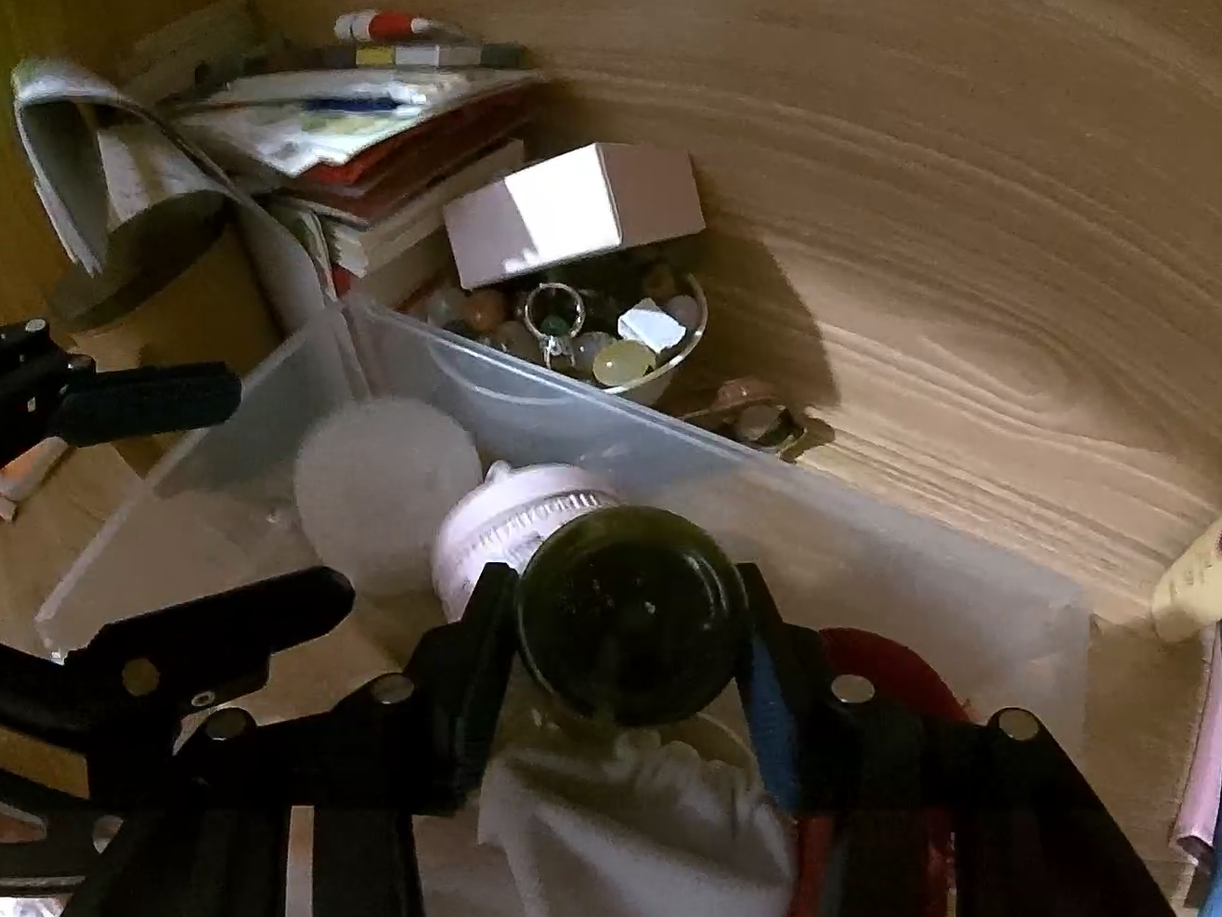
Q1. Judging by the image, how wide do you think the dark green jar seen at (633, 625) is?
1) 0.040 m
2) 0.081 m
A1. 1

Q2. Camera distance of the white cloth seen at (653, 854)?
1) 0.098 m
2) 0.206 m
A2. 1

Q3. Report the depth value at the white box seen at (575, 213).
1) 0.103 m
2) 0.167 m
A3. 2

